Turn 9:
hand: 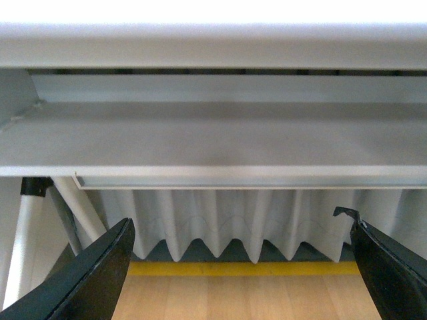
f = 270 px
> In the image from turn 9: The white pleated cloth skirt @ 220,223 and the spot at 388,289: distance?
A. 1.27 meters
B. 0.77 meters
B.
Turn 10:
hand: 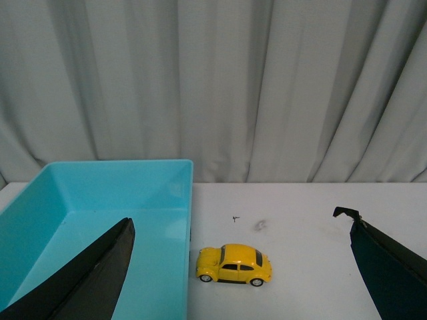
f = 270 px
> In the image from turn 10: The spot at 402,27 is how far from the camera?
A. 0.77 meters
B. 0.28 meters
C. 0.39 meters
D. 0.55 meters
C.
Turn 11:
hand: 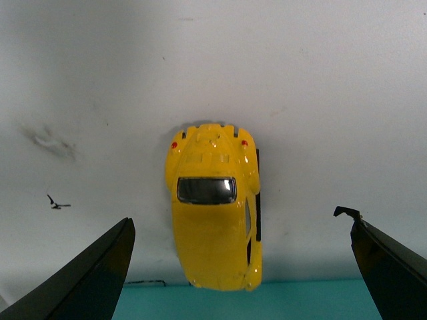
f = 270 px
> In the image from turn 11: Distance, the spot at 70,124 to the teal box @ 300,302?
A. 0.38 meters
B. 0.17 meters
B.
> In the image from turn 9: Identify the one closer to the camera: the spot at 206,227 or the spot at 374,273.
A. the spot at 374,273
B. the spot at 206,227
A.
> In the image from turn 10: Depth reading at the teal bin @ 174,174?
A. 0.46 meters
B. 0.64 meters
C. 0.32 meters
A.
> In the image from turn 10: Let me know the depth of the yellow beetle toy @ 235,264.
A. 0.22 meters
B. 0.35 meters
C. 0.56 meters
B.
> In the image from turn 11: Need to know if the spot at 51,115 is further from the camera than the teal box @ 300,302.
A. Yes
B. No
B.
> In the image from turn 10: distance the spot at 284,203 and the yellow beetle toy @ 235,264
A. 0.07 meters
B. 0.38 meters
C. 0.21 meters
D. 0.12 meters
C.
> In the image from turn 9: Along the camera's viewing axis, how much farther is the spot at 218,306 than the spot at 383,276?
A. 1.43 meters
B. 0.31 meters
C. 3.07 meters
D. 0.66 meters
D.
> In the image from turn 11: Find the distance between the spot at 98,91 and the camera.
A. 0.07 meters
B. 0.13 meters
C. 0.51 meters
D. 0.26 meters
B.
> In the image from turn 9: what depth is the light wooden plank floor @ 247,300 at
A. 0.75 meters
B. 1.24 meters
A.
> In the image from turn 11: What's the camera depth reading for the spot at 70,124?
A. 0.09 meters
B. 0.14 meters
B.
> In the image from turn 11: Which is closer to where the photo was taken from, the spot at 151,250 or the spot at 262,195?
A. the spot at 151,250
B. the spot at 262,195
B.
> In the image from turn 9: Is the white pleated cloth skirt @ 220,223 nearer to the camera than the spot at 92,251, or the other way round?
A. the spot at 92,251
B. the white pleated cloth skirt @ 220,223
A.
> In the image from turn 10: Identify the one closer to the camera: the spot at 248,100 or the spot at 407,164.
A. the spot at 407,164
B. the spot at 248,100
B.
